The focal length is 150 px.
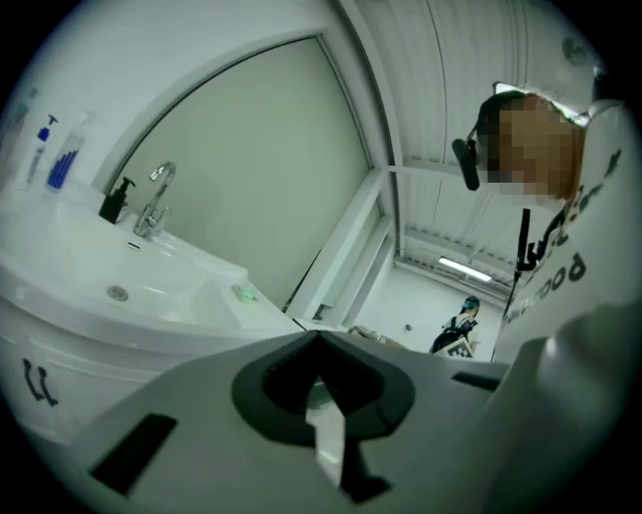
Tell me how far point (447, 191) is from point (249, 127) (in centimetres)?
237.7

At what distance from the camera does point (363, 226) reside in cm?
217.4

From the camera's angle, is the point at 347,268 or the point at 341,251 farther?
the point at 347,268

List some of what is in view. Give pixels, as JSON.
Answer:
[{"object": "basin", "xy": [120, 291]}]

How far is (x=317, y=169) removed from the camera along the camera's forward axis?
1.14 metres

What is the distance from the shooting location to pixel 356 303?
9.609 ft

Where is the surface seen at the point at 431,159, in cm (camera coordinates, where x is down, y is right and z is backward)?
(-119.7, 136.8, -140.7)

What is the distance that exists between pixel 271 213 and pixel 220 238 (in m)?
0.37

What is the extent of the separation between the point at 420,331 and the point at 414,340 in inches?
11.05

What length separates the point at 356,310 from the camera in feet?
9.44

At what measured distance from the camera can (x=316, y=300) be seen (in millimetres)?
1461

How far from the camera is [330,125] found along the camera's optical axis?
1.05 m

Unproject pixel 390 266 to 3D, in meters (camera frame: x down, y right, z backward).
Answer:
(0.262, 1.903, -3.839)

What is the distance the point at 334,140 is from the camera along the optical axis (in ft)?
3.76

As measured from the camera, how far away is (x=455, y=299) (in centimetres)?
311.9

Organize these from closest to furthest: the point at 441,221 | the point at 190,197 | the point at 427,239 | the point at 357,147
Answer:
the point at 190,197 → the point at 357,147 → the point at 441,221 → the point at 427,239

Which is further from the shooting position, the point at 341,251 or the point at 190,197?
the point at 341,251

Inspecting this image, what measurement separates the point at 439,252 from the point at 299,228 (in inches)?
130.27
